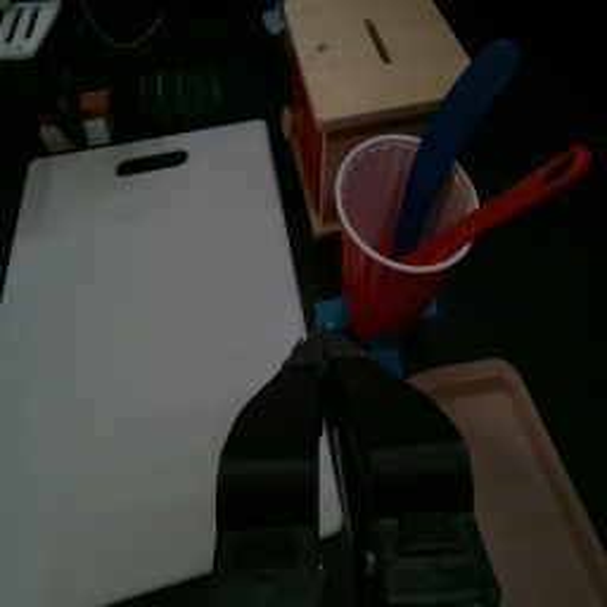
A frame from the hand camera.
### Give the pixel coordinates of the blue utensil.
(456, 131)

### Taking the spot at pixel (344, 563) as the closer one, how much farther is the spot at pixel (48, 86)? Roughly is fine.
11 cm

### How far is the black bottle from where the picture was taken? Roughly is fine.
no black bottle in this image

